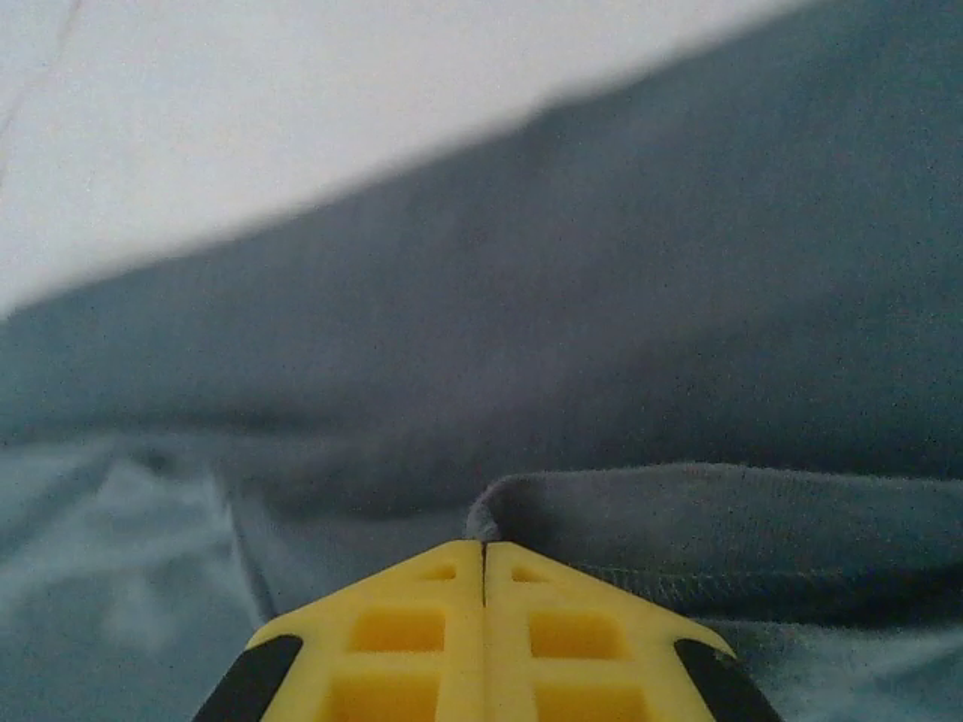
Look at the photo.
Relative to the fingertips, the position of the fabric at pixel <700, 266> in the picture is higher.
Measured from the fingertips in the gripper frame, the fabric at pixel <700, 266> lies 5.3 centimeters right, 2.8 centimeters up and 7.2 centimeters forward.
